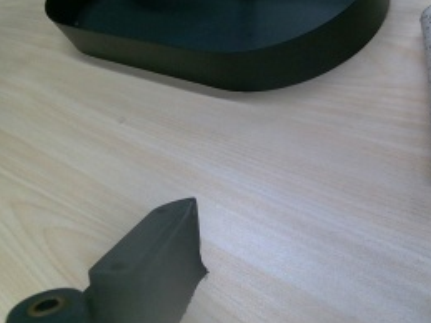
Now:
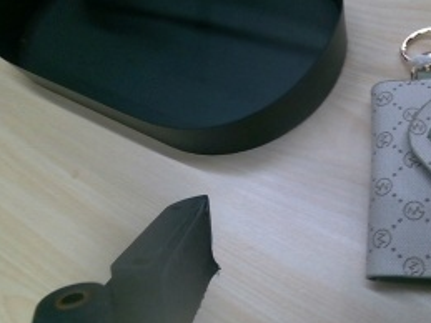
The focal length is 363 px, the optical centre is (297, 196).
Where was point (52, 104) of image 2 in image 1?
[101, 68]
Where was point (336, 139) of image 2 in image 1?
[387, 66]
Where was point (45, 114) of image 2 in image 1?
[94, 76]
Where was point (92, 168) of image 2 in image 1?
[139, 113]
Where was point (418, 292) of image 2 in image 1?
out of view
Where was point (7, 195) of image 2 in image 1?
[52, 143]
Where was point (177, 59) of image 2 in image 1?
[223, 21]
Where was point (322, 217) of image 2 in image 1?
[378, 130]
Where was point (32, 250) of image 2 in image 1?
[74, 186]
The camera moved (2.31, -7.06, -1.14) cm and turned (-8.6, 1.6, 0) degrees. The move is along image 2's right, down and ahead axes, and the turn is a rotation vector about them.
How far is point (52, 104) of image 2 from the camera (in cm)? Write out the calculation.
Match in image 1: (101, 68)
Lens distortion: small
Corrected for the turn = (101, 68) rotated by (8.6, -1.6, 0) degrees = (74, 0)
Shift in y = 0 - 104 = -104 px
Pixels from centre = 0 - 196 = -196 px
Depth = (focal length * move down - pixels from centre * move ahead) / shift = (363 * (-7.06) - (-196) * (-1.14)) / (-104) = (-2562.78 - 223.44) / (-104) = -2786.22 / (-104) = 26.8 cm
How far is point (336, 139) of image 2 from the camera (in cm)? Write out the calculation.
Match in image 1: (387, 66)
Lens distortion: small
Corrected for the turn = (387, 66) rotated by (8.6, -1.6, 0) degrees = (382, 2)
Shift in y = 2 - 139 = -137 px
Pixels from centre = 2 - 196 = -194 px
Depth = (focal length * move down - pixels from centre * move ahead) / shift = (363 * (-7.06) - (-194) * (-1.14)) / (-137) = (-2562.78 - 221.16) / (-137) = -2783.94 / (-137) = 20.3 cm
